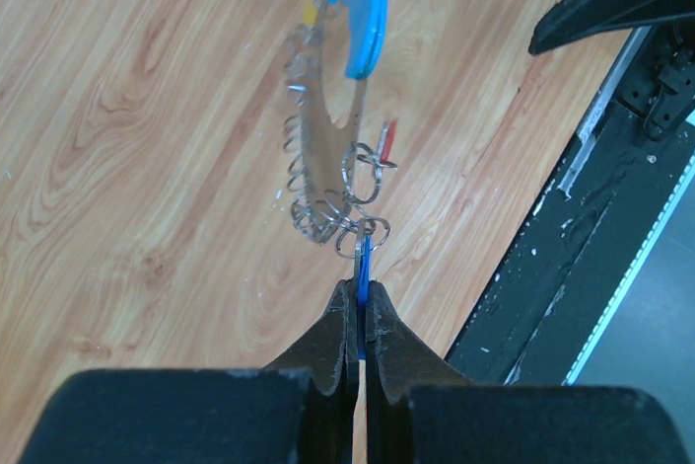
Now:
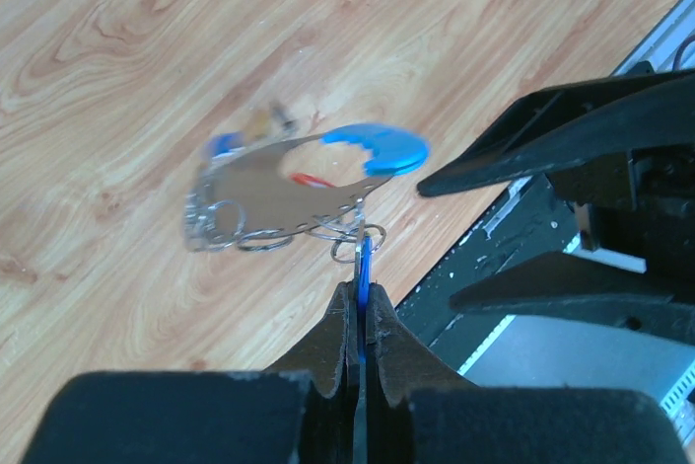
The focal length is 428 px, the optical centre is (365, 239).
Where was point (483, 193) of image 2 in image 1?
[547, 146]
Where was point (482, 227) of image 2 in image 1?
[557, 187]
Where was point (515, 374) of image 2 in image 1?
[653, 352]
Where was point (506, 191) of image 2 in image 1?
[575, 136]
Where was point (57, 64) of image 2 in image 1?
[78, 151]
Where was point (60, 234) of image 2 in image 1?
[120, 306]
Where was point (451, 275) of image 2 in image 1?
[533, 253]
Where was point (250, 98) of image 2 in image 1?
[257, 124]
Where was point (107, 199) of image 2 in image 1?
[151, 263]
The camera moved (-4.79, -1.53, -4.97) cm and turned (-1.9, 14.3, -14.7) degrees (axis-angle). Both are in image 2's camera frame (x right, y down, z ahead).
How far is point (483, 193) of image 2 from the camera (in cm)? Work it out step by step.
In image 1: (547, 146)
Lens distortion: small
Without the rotation = (547, 146) rotated by (1.9, -14.3, 14.7) degrees = (450, 172)
Shift in x = 450 - 483 = -33 px
Pixels from centre = 450 - 365 = 85 px
Depth = (focal length × move right - pixels from centre × move ahead) / shift = (428 × (-4.79) - 85 × (-4.97)) / (-33) = (-2050.12 - (-422.45)) / (-33) = -1627.67 / (-33) = 49.3 cm
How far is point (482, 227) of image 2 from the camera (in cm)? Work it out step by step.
In image 1: (557, 187)
Lens distortion: small
Without the rotation = (557, 187) rotated by (1.9, -14.3, 14.7) degrees = (449, 211)
Shift in x = 449 - 482 = -33 px
Pixels from centre = 449 - 365 = 84 px
Depth = (focal length × move right - pixels from centre × move ahead) / shift = (428 × (-4.79) - 84 × (-4.97)) / (-33) = (-2050.12 - (-417.48)) / (-33) = -1632.64 / (-33) = 49.5 cm
